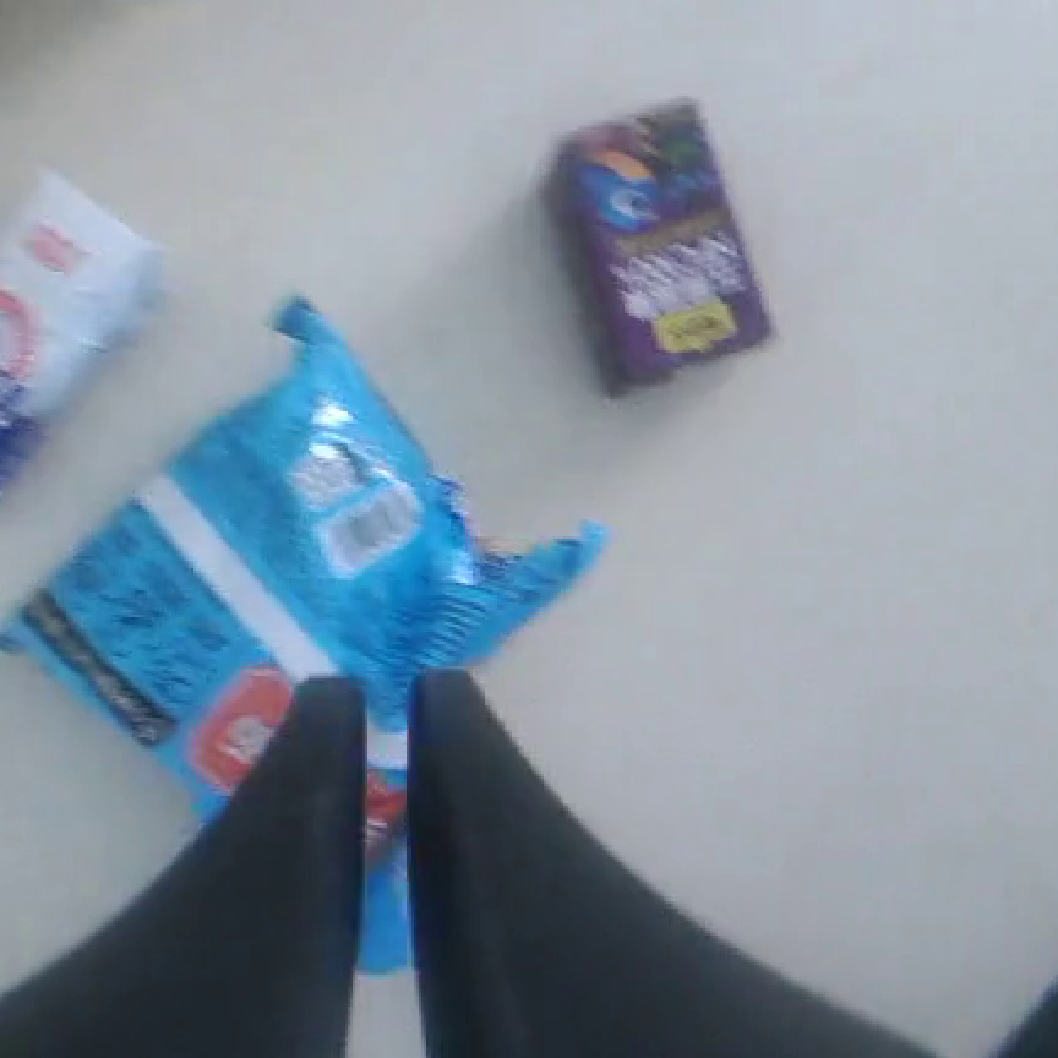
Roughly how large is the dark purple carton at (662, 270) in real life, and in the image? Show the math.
True span ≈ 8.1 cm
Opposite edges: (617, 123), (692, 363)
Apparent span = √((692 - 617)² + (363 - 123)²) = 251 px
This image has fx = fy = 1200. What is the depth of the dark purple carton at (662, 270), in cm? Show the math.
Distance from the camera = focal length × true span / apparent span = 1200 × 8.1 / 251 = 38.7 cm
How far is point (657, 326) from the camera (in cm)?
37.2
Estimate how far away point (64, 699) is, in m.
0.374
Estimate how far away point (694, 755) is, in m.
0.376
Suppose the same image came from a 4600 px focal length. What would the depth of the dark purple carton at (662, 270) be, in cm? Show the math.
Distance from the camera = focal length × true span / apparent span = 4600 × 8.1 / 251 = 148.4 cm
